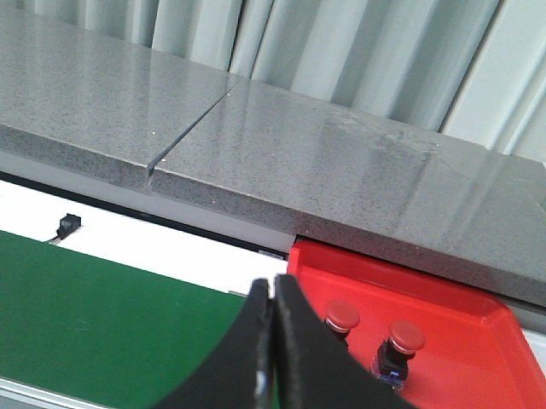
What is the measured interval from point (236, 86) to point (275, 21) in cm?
19.0

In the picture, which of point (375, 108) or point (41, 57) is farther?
point (375, 108)

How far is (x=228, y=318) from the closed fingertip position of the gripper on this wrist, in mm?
305

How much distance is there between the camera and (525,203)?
0.808 meters

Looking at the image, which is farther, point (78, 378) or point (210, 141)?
point (210, 141)

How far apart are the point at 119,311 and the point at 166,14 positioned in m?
0.905

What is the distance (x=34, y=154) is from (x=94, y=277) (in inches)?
11.03

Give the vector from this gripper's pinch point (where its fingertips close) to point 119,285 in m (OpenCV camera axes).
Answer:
(-0.149, 0.055, 0.292)

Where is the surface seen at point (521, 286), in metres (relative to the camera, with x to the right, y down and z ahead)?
(0.337, 0.123, 0.568)

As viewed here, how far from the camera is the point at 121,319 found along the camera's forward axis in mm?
376

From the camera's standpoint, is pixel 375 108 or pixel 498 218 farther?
pixel 375 108

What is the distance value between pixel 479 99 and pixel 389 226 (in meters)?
0.678

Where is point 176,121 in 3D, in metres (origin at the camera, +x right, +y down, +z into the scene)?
(-0.165, -0.129, 0.737)

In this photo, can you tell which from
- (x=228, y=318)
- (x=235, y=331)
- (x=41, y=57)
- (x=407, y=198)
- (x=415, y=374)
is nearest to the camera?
(x=235, y=331)

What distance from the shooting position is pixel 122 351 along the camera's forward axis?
1.143 ft

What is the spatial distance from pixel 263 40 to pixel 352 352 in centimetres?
82.1

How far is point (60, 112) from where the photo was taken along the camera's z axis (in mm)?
653

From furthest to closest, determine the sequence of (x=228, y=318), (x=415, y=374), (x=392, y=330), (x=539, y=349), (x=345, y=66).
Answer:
1. (x=345, y=66)
2. (x=539, y=349)
3. (x=415, y=374)
4. (x=392, y=330)
5. (x=228, y=318)

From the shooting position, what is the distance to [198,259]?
58.0cm

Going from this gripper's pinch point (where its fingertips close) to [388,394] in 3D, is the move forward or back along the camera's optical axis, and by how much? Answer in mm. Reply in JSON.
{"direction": "back", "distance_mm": 53}

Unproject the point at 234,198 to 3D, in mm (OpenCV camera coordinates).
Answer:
(-50, 4, 577)

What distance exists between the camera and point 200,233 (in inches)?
24.84

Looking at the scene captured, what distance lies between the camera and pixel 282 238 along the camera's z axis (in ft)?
2.025

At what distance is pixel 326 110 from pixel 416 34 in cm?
29.7

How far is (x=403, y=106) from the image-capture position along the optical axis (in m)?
1.138

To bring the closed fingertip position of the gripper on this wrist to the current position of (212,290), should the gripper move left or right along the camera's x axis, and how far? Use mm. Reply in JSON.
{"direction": "left", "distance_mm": 62}

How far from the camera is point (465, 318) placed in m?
0.595
